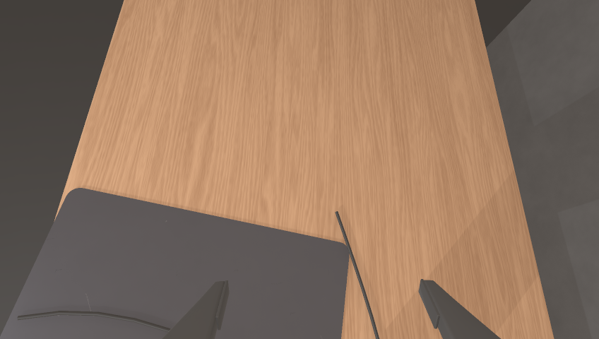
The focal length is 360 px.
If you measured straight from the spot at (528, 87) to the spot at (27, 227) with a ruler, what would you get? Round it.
133 centimeters
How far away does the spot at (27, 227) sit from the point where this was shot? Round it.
105 centimeters
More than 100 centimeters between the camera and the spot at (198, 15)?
no
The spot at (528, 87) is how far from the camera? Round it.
66 centimeters
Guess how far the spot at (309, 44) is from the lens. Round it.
53 centimeters
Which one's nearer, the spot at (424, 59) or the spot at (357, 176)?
the spot at (357, 176)
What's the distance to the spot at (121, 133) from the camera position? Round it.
42 centimeters
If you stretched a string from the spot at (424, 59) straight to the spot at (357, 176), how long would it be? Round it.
25 centimeters
